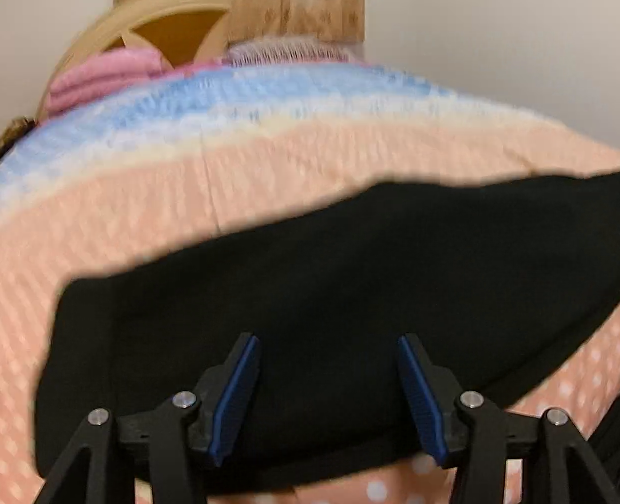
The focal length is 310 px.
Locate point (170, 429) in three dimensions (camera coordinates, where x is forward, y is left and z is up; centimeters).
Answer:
(6.2, 3.6, -4.4)

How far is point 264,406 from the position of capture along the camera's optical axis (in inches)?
4.39

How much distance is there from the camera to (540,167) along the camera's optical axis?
31.9 cm

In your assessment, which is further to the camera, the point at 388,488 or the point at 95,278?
the point at 95,278

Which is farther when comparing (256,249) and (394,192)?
(394,192)

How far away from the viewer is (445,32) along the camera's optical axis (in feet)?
4.919

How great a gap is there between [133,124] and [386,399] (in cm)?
64.7

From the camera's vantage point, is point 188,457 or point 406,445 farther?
point 406,445

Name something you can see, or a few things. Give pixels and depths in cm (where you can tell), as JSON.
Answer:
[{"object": "black pants", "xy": [361, 280], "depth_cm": 15.6}, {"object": "round wooden headboard", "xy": [160, 19]}]

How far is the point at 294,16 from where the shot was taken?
141.6 centimetres

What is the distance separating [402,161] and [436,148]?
82 mm

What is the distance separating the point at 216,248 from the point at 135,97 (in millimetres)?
968

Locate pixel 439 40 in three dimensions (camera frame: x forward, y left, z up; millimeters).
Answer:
(1577, -850, 1445)

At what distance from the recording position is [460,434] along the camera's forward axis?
6.2 cm

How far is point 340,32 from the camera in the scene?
5.248 feet

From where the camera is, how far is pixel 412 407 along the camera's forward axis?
0.295 feet

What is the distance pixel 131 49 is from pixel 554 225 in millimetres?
1663

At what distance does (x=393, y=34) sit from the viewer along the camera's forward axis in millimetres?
1752
